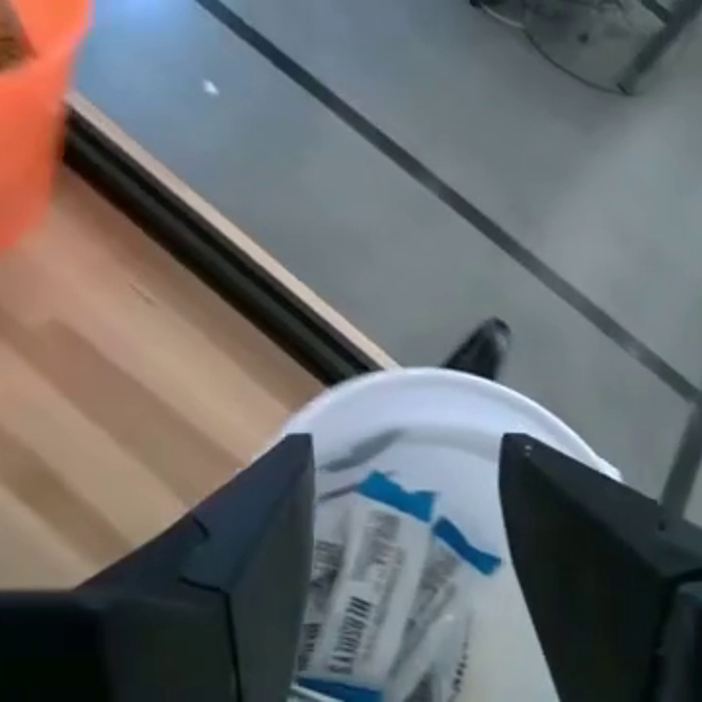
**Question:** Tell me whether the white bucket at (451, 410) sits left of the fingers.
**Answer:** No.

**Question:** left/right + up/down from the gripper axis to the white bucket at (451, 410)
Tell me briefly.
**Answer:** Go 2.3 centimetres to the right and 4.5 centimetres down.

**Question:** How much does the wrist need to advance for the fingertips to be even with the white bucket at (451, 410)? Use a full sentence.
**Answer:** Counting only the direction the gripper points, the white bucket at (451, 410) is ahead of the jaw tips by 11.2 centimetres.

